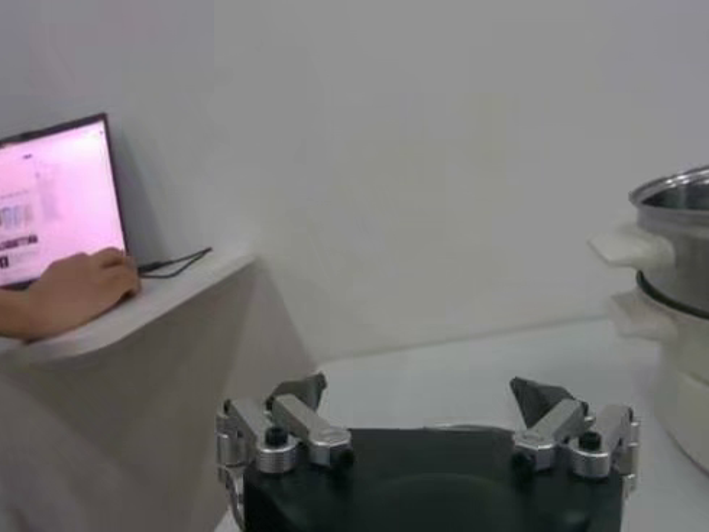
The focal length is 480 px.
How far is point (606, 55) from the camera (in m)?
0.602
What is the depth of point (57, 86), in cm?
74.1
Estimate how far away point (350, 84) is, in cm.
66.6
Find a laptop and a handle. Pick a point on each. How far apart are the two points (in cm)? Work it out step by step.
Laptop: at (28, 206), depth: about 74.5 cm
Handle: at (633, 247), depth: about 35.5 cm
Gap in the image plane: about 76.9 cm
Depth gap = 74.5 - 35.5 = 39.0 cm
Distance = sqrt(gap in the image plane^2 + depth gap^2) = sqrt(76.9^2 + 39.0^2) = 86.2 cm
